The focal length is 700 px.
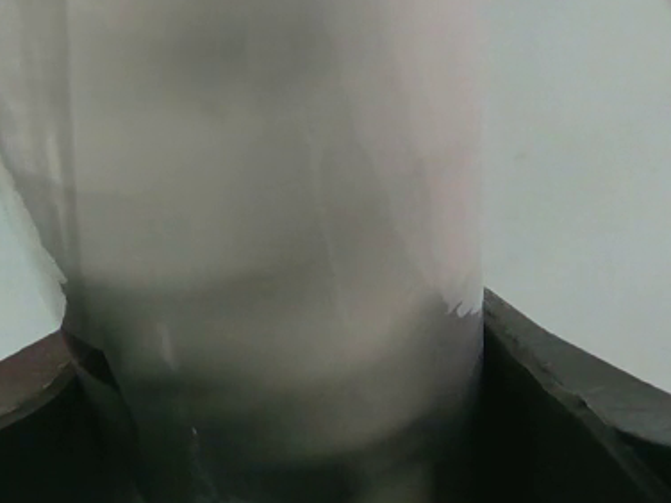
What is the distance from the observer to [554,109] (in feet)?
1.516

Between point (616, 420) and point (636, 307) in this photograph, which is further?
point (636, 307)

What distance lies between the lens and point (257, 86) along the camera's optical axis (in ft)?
0.222

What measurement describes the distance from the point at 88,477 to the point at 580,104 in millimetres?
449

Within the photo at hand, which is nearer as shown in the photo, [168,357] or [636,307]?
[168,357]

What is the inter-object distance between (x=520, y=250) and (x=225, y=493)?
34.7cm

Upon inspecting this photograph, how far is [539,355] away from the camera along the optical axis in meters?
0.101

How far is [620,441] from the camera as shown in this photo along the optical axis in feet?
0.229

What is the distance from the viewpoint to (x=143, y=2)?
0.062 metres

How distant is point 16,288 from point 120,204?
0.807 ft

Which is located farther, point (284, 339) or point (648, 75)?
point (648, 75)

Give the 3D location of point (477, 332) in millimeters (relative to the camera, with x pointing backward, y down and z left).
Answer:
(-112, 13, -22)

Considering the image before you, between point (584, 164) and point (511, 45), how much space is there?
9.3 cm

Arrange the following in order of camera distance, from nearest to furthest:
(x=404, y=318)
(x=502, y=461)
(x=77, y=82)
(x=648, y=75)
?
(x=77, y=82), (x=404, y=318), (x=502, y=461), (x=648, y=75)

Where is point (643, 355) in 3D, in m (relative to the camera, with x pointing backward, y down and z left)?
(-0.435, 0.063, -0.188)

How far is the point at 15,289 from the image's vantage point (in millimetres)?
289

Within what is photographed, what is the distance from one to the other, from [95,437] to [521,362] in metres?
0.060

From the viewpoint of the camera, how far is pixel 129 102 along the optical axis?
66 mm

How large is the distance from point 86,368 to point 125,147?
3.5cm

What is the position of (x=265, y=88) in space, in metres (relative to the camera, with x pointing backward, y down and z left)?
(-0.068, -0.016, 0.007)

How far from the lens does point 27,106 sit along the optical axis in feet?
0.224

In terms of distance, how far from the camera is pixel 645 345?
1.437ft

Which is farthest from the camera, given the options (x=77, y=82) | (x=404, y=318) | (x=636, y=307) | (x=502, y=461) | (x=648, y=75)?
(x=648, y=75)
